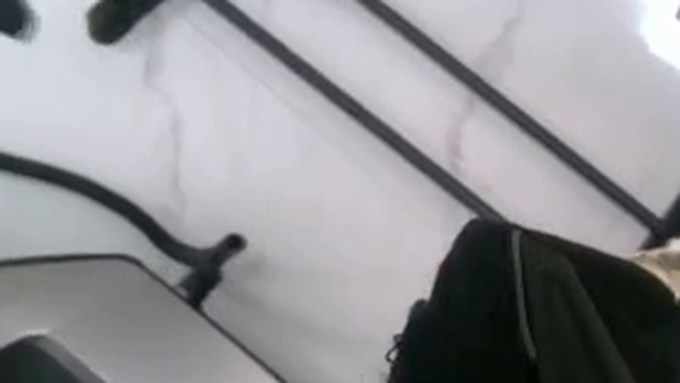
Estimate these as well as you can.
The distance of the surface at (293, 276) from the surface at (505, 181) is about 31.0cm.
The camera depth at the surface at (525, 128) is 106.9cm.
The distance from the camera to the surface at (581, 81) is 110.3cm.
The surface at (478, 62) lies at a distance from the surface at (525, 128) of about 11.3cm.
Along the camera's viewing axis, the surface at (403, 32) is 110.4cm out.
The actual distance between the surface at (403, 32) and the surface at (335, 240) is close to 31.6cm.
